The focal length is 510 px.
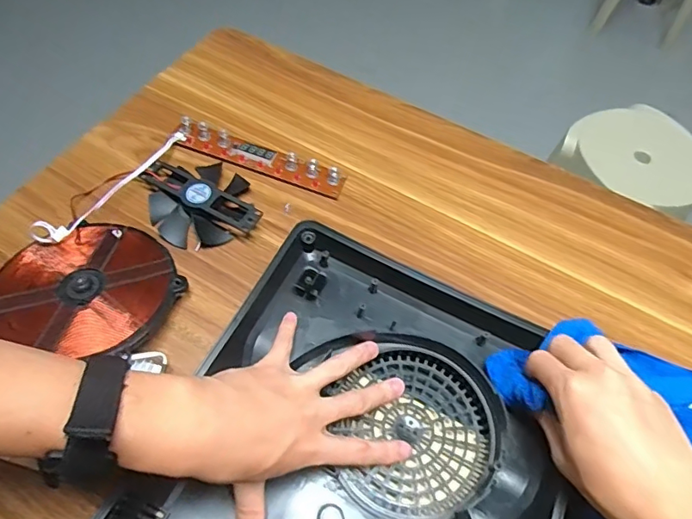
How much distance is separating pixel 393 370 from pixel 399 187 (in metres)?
0.22

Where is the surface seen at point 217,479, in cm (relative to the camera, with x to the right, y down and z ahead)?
(-7.8, 13.2, 30.9)

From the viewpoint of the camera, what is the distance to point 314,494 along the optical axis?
38.2 cm

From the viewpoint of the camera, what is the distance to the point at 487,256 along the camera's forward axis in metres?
0.54

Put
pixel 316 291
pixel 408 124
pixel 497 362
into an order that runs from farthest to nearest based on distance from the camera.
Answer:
pixel 408 124 > pixel 316 291 > pixel 497 362

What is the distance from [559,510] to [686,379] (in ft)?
0.56

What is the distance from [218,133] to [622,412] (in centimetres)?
45.4

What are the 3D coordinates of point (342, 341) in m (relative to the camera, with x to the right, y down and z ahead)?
(-0.004, 0.066, 0.417)

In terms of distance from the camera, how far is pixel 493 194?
0.58 m

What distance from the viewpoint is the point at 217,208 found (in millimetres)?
515

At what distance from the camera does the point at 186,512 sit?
0.38 meters

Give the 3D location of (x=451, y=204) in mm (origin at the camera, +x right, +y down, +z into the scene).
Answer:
(116, -63, 572)

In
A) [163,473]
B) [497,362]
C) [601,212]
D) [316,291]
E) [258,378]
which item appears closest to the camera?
[163,473]

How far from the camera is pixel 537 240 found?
1.834ft

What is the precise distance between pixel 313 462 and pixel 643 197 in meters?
0.89

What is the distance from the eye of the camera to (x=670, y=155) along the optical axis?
1015 mm

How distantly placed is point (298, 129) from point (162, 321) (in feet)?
0.93

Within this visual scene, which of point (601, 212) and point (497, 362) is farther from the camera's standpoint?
point (601, 212)

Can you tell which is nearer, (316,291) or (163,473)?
(163,473)

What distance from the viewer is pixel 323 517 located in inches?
14.80

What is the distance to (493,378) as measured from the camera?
403 mm

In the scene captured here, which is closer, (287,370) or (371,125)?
(287,370)

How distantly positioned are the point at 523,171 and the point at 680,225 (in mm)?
181
